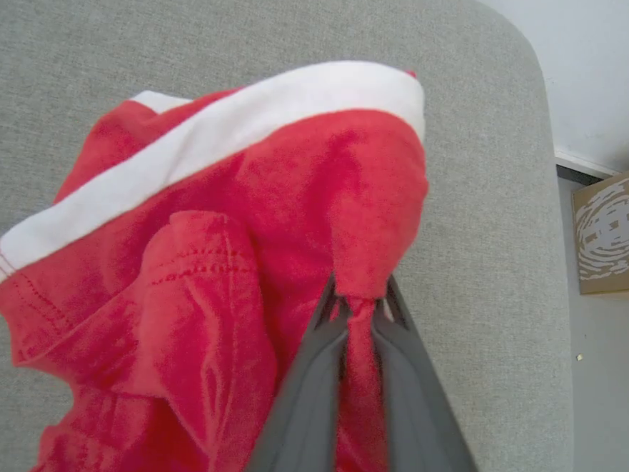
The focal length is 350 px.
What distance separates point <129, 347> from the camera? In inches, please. 4.9 inches
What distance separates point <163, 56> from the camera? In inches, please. 8.3 inches
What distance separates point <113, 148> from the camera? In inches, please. 4.9 inches
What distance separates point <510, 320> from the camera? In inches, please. 9.2 inches
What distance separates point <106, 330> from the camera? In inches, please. 4.8 inches
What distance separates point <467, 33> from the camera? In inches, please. 11.6 inches
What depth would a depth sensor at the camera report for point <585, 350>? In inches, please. 24.9 inches
